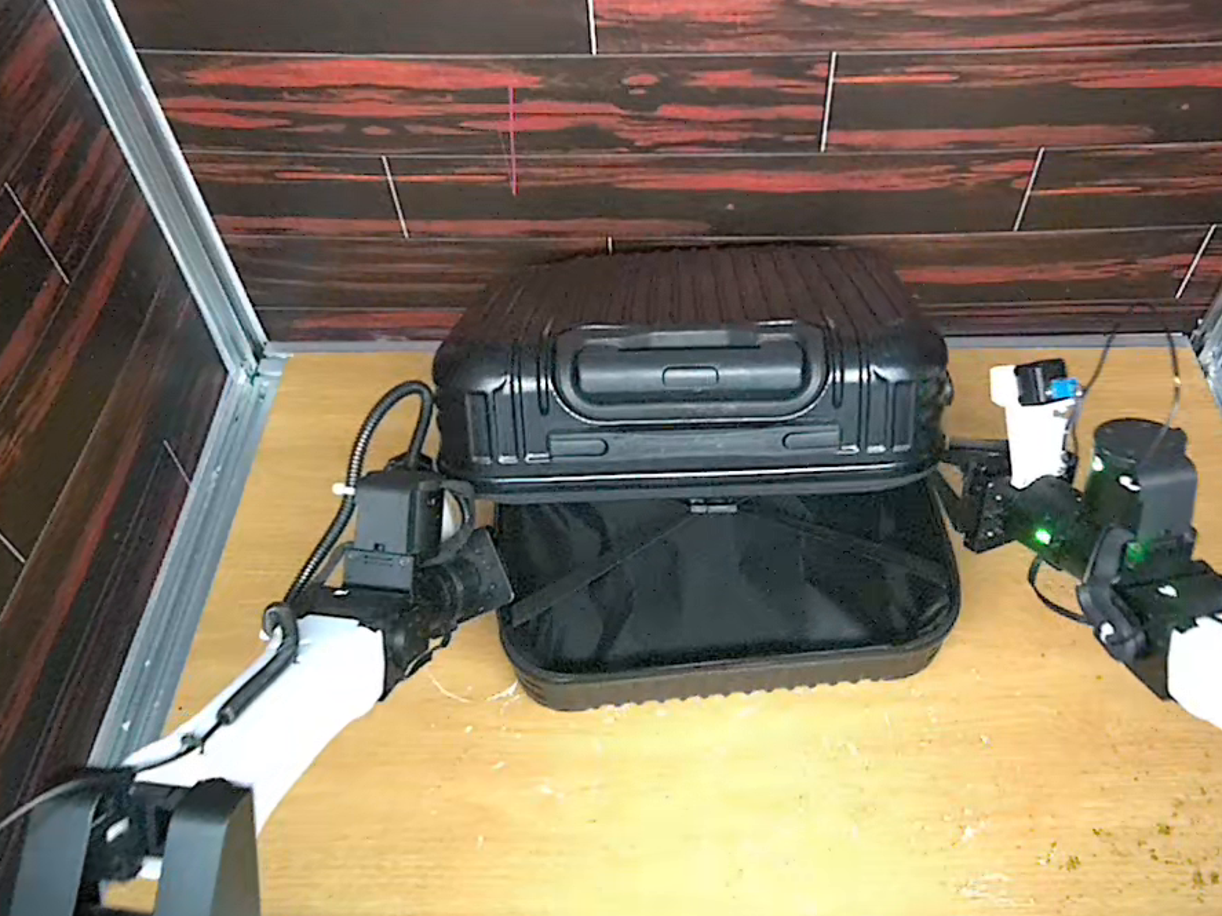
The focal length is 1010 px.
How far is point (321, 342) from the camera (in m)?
1.257
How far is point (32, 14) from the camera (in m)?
0.873
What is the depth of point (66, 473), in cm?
92.5
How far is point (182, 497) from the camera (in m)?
1.134
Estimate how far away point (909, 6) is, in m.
0.912
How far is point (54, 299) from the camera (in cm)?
89.8
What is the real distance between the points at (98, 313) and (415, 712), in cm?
48.7
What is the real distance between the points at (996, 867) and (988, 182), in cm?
67.2
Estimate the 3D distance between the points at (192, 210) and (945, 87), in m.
0.799
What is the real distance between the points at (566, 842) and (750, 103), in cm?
70.7
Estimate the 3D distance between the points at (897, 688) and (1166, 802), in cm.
24.8
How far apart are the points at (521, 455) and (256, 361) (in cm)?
65.0
